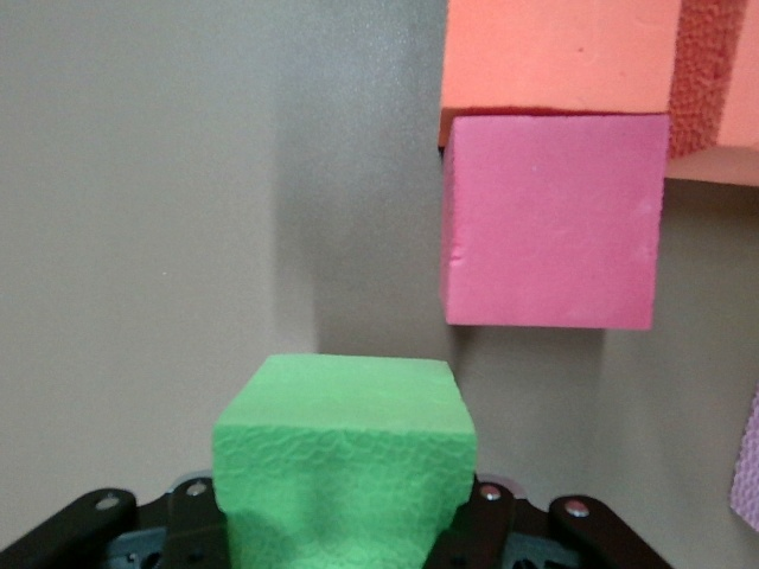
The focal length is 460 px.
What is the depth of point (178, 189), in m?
0.198
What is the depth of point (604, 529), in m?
0.100
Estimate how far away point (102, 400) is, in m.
0.214
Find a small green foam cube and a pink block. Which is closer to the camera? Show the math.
Small green foam cube: at (344, 453), depth ≈ 9.9 cm
Pink block: at (552, 200), depth ≈ 12.9 cm
Comparison: 9.9 < 12.9
Closer to the camera: small green foam cube
